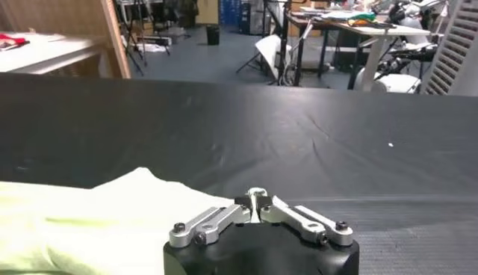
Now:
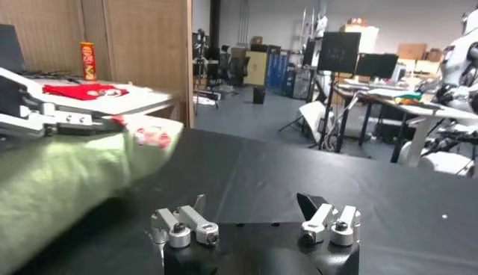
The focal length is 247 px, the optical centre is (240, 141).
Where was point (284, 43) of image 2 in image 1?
out of view
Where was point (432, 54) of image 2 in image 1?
out of view
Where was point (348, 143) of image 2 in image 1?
[307, 76]
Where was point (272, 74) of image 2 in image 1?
[225, 9]
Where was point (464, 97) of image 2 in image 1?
[415, 14]
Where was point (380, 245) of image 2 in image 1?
[317, 193]
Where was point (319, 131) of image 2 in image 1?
[276, 66]
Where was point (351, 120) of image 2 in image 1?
[308, 51]
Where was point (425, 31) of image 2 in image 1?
out of view
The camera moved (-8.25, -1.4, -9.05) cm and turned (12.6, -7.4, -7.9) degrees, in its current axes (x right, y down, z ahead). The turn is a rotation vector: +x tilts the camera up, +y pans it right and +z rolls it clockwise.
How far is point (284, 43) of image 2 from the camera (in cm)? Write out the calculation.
In image 1: out of view, so can't triangulate
Depth by eye ~ 676.4 cm
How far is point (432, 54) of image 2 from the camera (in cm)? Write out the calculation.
In image 1: out of view, so can't triangulate
Depth by eye ~ 562.3 cm
